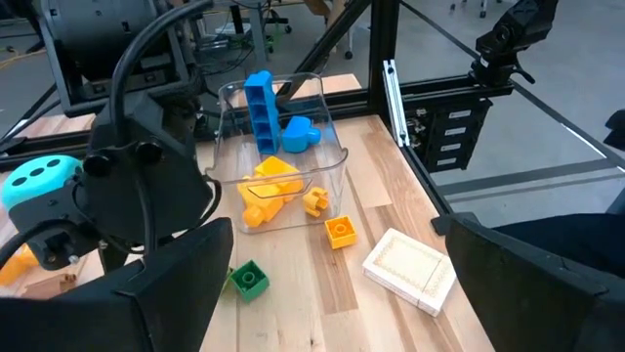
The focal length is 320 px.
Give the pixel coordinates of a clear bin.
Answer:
(330, 155)

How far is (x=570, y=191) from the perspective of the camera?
156.8 centimetres

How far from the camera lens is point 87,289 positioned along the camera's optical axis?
2.37 inches

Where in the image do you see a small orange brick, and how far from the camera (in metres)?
[340,232], 0.396 metres

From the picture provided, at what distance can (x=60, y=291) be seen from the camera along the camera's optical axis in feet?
1.163

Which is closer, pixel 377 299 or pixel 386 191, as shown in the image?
pixel 377 299

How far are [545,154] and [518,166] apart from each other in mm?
214

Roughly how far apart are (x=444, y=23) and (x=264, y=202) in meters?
3.773

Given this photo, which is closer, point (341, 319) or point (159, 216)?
point (159, 216)

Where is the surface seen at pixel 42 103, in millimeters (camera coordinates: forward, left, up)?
(2679, 2330, 649)

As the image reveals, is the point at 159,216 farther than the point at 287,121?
No

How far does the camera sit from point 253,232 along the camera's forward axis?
16.83 inches

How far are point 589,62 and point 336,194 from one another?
321.8 cm

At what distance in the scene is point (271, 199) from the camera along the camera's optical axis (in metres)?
0.400

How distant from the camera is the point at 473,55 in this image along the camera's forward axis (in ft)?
9.113

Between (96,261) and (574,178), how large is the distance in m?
2.044

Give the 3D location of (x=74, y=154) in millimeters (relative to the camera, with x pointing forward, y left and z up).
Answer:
(577, 442, 44)

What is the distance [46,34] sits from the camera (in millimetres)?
187

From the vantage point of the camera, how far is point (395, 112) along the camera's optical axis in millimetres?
551
